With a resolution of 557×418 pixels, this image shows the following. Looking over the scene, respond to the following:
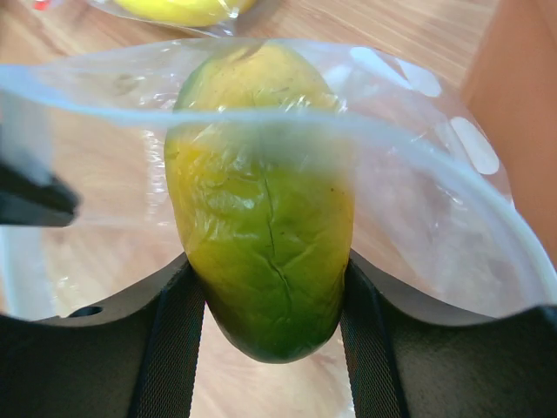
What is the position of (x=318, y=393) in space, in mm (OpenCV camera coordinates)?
(31, 134, 241)

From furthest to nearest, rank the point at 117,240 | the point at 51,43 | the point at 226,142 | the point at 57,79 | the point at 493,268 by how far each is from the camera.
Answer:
the point at 51,43 → the point at 57,79 → the point at 117,240 → the point at 493,268 → the point at 226,142

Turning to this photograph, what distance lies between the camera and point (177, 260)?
0.12 m

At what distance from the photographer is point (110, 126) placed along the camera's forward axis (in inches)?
13.31

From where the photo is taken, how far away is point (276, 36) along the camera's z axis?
1.094ft

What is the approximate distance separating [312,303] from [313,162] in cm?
4.2

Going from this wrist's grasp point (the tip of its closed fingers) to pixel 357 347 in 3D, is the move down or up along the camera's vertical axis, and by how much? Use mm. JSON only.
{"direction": "down", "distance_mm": 24}

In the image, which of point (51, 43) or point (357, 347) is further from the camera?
point (51, 43)

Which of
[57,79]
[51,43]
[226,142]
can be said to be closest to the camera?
[226,142]

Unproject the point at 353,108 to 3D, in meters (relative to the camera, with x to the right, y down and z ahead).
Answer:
(0.067, -0.084, 0.285)

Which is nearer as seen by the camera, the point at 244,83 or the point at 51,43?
the point at 244,83

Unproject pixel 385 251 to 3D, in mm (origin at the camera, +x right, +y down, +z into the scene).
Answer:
(86, 34, 260)

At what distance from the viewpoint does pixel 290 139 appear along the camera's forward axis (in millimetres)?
90

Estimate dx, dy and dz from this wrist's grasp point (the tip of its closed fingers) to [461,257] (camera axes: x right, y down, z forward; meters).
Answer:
(0.138, 0.016, 0.097)

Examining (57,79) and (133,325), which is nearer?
(133,325)

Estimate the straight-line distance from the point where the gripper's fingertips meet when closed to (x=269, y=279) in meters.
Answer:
0.05

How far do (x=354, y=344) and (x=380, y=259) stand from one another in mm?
158

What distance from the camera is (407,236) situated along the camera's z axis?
258 millimetres

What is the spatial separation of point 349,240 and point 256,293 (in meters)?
0.04

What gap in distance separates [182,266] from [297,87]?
0.07 meters

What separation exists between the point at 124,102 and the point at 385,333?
33.7 cm

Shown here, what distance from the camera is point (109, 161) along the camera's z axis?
0.33m

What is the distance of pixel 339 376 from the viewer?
242 mm

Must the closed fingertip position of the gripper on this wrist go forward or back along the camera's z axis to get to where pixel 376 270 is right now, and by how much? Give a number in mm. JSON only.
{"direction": "back", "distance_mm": 39}

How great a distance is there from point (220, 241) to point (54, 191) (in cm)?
6.2

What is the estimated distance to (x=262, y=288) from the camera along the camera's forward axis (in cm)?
9.6

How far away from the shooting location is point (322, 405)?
23.8 cm
